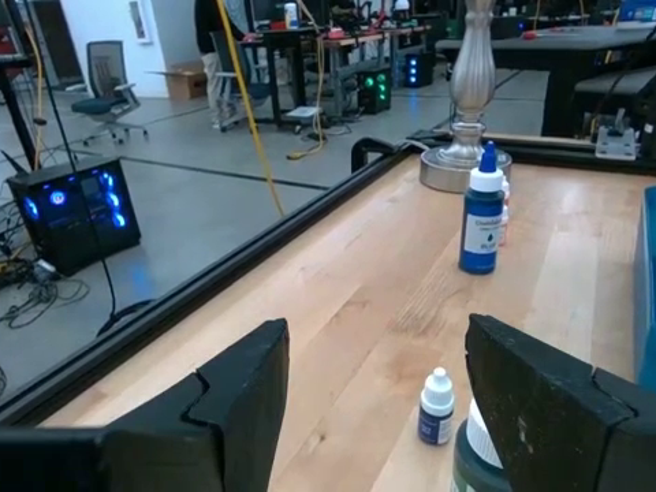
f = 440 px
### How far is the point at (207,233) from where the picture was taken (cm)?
Close to 205.6 centimeters.

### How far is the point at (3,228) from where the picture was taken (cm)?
Close to 220.8 centimeters.

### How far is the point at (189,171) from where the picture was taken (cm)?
Close to 286.1 centimeters.

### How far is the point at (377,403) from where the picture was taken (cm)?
Close to 27.1 centimeters.

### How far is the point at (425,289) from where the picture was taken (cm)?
Close to 38.1 centimeters.

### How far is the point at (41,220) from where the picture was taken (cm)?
Close to 174.6 centimeters.

